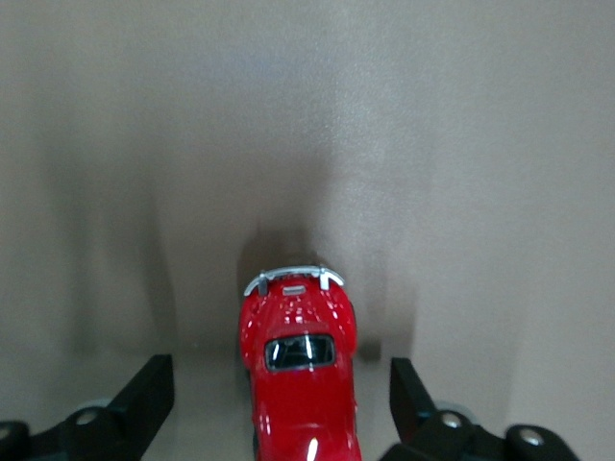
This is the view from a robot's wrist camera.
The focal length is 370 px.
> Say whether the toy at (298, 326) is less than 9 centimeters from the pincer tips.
yes
